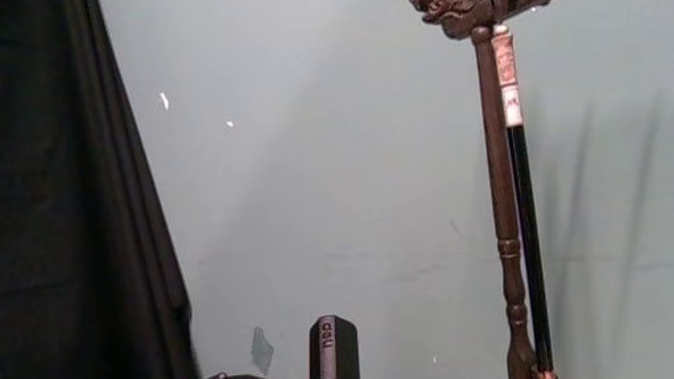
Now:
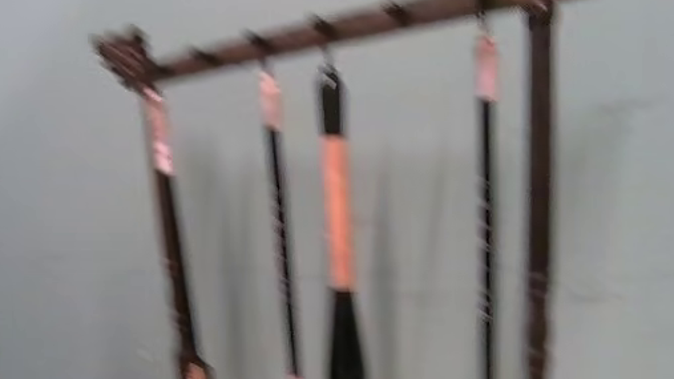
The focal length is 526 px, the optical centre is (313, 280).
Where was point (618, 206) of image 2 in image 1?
out of view
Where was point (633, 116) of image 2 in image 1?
out of view
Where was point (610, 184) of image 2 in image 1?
out of view
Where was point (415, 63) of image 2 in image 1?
out of view
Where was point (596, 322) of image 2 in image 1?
out of view
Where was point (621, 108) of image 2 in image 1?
out of view
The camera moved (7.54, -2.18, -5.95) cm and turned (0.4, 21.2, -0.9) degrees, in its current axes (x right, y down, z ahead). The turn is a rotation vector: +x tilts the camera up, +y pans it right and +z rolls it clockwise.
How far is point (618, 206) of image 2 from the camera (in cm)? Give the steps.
In image 1: out of view, so can't triangulate
Estimated depth ≈ 39.7 cm
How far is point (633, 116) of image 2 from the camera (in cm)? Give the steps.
In image 1: out of view, so can't triangulate
Estimated depth ≈ 37.4 cm
